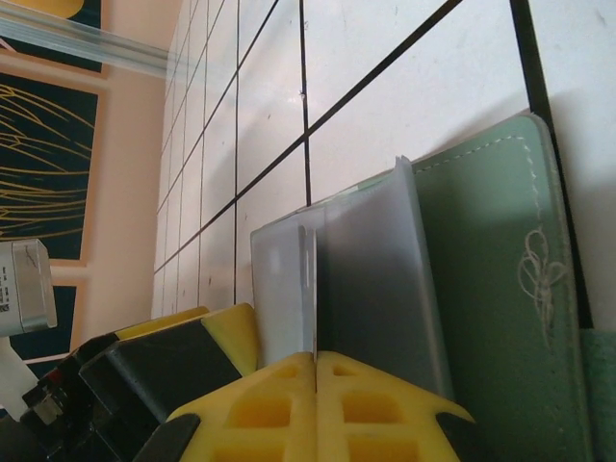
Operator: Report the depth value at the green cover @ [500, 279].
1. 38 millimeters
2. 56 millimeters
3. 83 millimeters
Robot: 3.
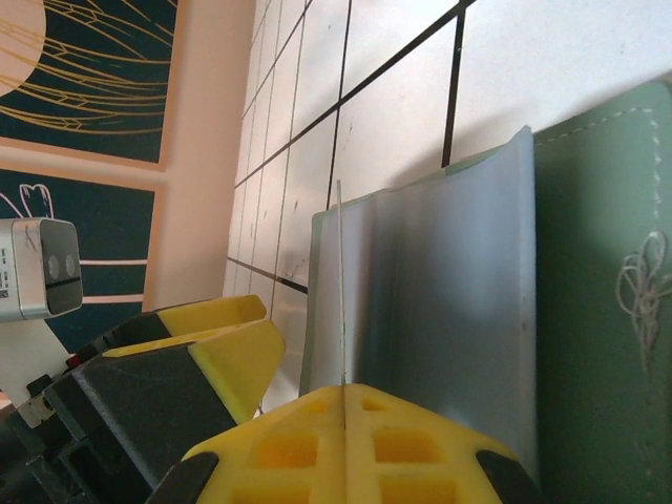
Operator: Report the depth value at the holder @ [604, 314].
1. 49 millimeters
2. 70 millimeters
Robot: 2.
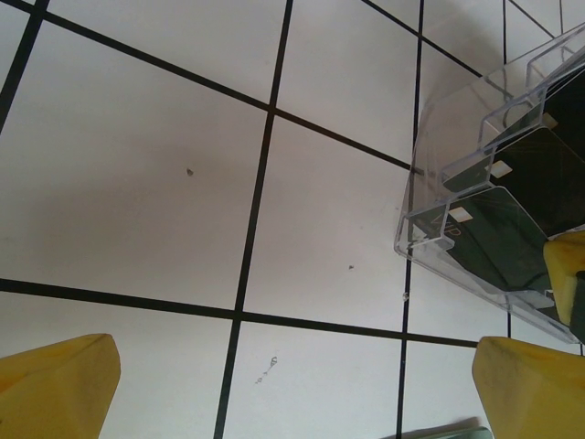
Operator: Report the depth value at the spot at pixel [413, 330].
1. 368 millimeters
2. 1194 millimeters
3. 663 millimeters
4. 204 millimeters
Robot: 4.
